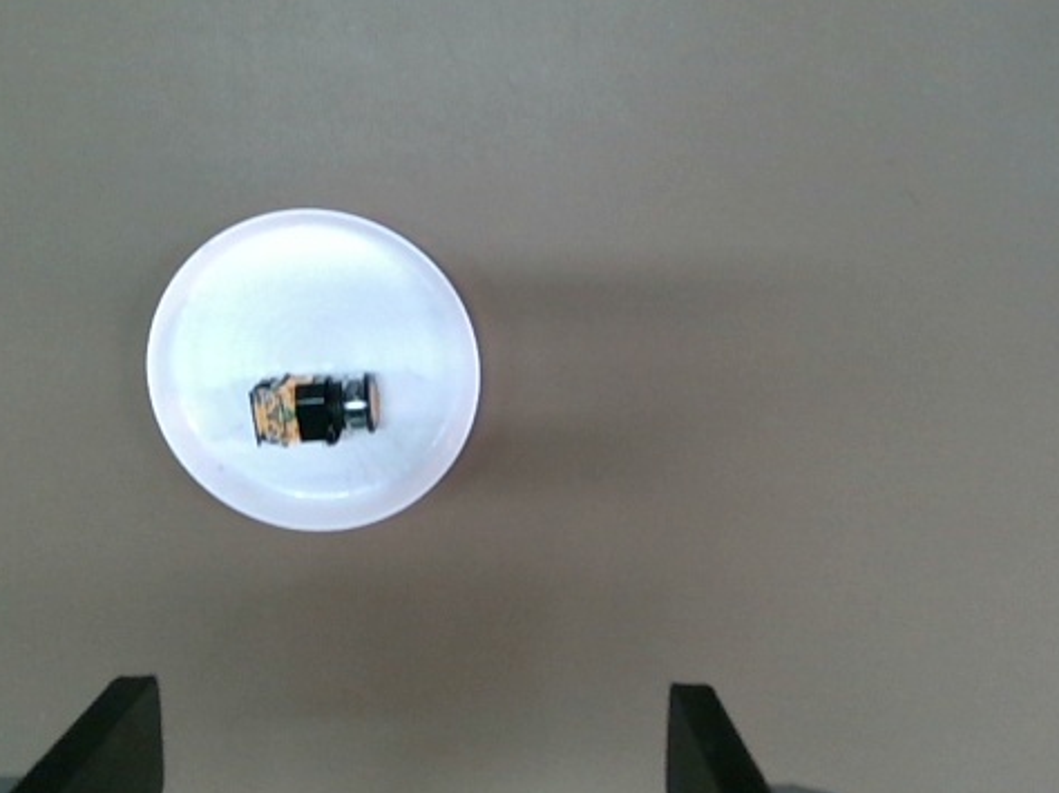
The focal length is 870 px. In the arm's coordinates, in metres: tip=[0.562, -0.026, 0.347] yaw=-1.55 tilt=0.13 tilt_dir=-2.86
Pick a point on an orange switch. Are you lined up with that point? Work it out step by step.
Orange switch: pixel (313, 412)
Where the gripper would land: (434, 353)
Gap right in the picture ≈ -0.067 m
Gap up in the picture ≈ -0.027 m
Picture right, in the arm's axes = (cos(yaw), sin(yaw)) = (cos(-1.55), sin(-1.55)) = (0.021, -1.000)
Picture up, in the arm's axes = (-sin(yaw), cos(yaw)) = (1.000, 0.021)
Move = gap right × picture right + gap up × picture up = -0.067 × (0.021, -1.000) + (-0.027) × (1.000, 0.021) = (-0.028, 0.066) m
Goal = tip + move = (0.562, -0.026) + (-0.028, 0.066) = (0.534, 0.040) m
Length of the move = √((-0.028)² + 0.066²) = 0.072 m
Lined up (within 0.02 m)? 0.072 ≥ 0.02, so no
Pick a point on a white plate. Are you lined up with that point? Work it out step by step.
White plate: pixel (217, 329)
Where the gripper would land: (434, 353)
Gap right in the picture ≈ -0.123 m
Gap up in the picture ≈ 0.016 m
Picture right, in the arm's axes = (cos(yaw), sin(yaw)) = (cos(-1.55), sin(-1.55)) = (0.021, -1.000)
Picture up, in the arm's axes = (-sin(yaw), cos(yaw)) = (1.000, 0.021)
Move = gap right × picture right + gap up × picture up = -0.123 × (0.021, -1.000) + 0.016 × (1.000, 0.021) = (0.013, 0.123) m
Goal = tip + move = (0.562, -0.026) + (0.013, 0.123) = (0.575, 0.097) m
Length of the move = √(0.013² + 0.123²) = 0.124 m
Lined up (within 0.02 m)? 0.124 ≥ 0.02, so no
